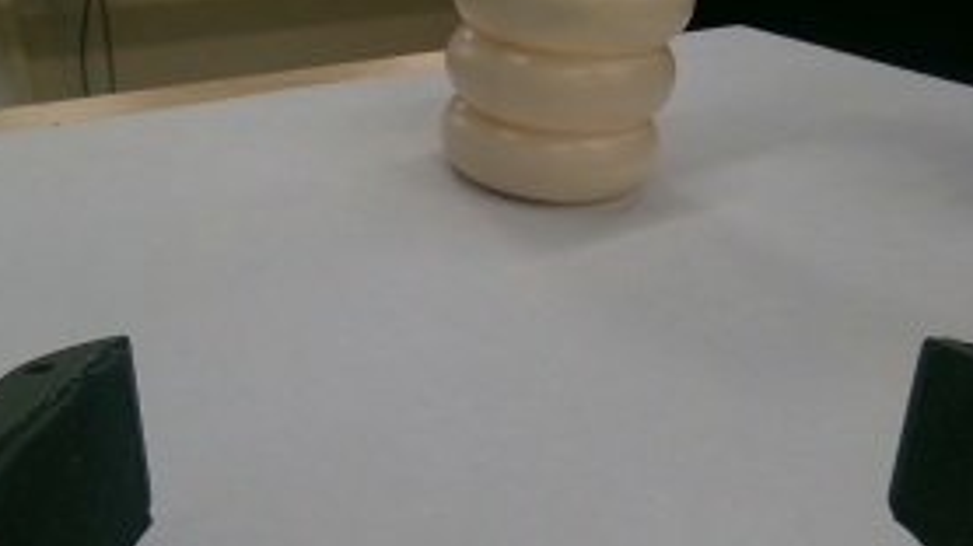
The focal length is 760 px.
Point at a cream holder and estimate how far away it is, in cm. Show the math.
Pixel: (558, 47)
Endpoints: (451, 51), (671, 89)
Size in pixels = sqrt((671 - 451)^2 + (89 - 51)^2) = 223 px
Real size ≈ 9.6 cm
Distance from the camera = focal length * real size / size in pixels = 760 * 9.6 / 223 = 32.7 cm
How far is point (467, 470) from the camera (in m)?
0.199
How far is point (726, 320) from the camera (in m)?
0.266
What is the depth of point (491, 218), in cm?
32.2
